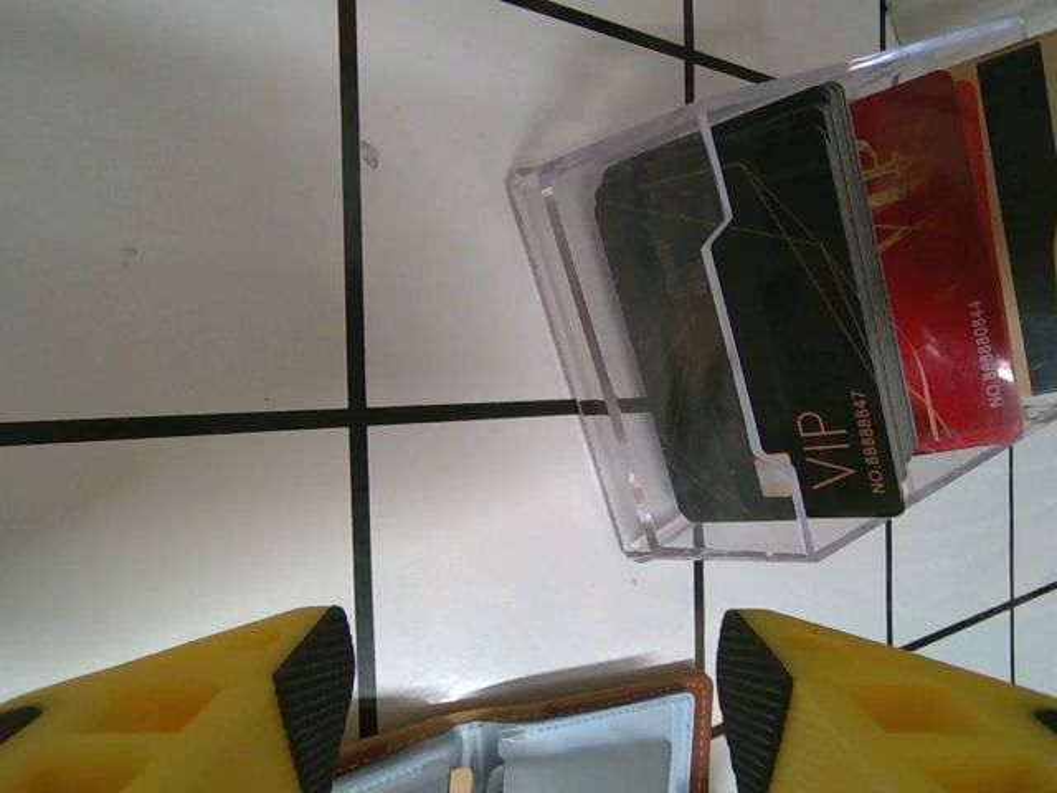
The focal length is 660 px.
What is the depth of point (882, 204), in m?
0.150
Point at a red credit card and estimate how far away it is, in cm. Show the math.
Location: (930, 215)
Endpoints: (907, 82), (979, 445)
Apparent size = √((979 - 907)² + (445 - 82)²) = 370 px
Real size ≈ 8.5 cm
Depth = focal length · real size / apparent size = 660 · 8.5 / 370 = 15.2 cm
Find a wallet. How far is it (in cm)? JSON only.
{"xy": [630, 739], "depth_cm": 16.6}
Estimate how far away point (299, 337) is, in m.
0.132
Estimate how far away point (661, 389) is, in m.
0.171
